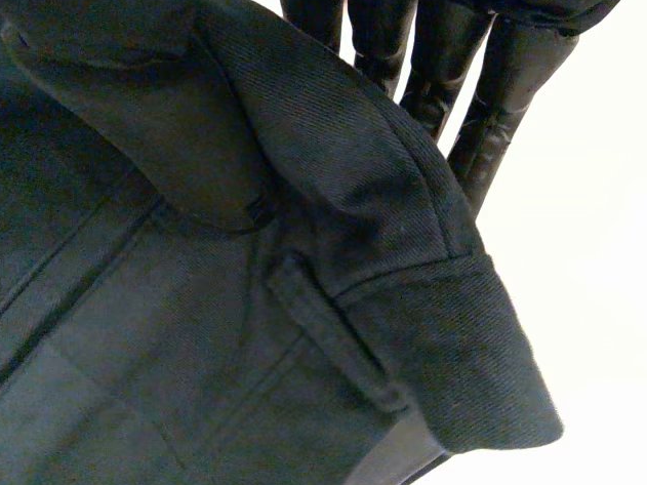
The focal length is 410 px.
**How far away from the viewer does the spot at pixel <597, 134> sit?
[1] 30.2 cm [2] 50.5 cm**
2

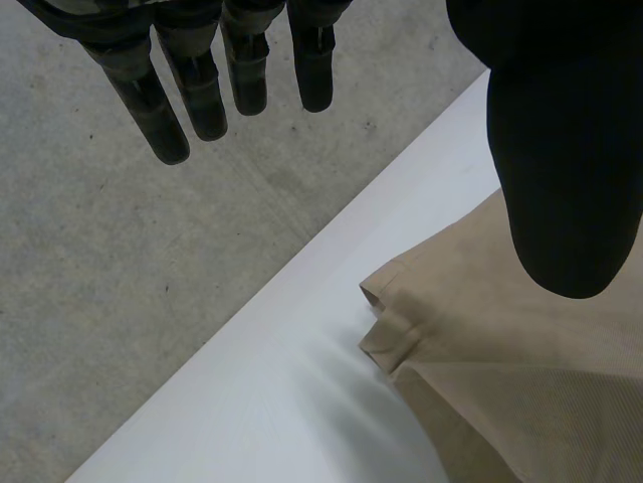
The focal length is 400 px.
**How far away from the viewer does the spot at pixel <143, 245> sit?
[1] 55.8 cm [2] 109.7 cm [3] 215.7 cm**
1

